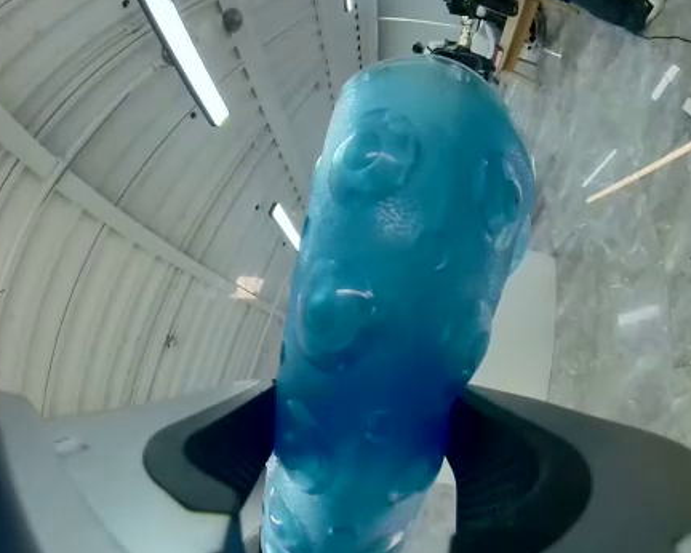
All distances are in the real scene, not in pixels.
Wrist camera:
How far do you reckon pixel column 536, row 288 is from pixel column 215, row 240? -> 2.79 m
Measure the straight-line distance from pixel column 541, row 151 to pixel column 208, row 96. -> 2.70 m
I want to know how far pixel column 355, row 53 is from the camera. -> 4.00 m
Could you estimate how far pixel column 306, row 181 is from the camera? -> 3.59 m
How far away from the viewer does pixel column 215, row 240 sit? -> 2.37 m
Relative to the camera, is pixel column 277, row 79 farther off than pixel column 536, row 288? (yes/no) -> Yes
Estimate the distance that separates pixel column 306, row 181 and pixel column 277, row 79. -> 1.52 m
what is distance of pixel column 208, row 96 to the camera -> 1.39 m
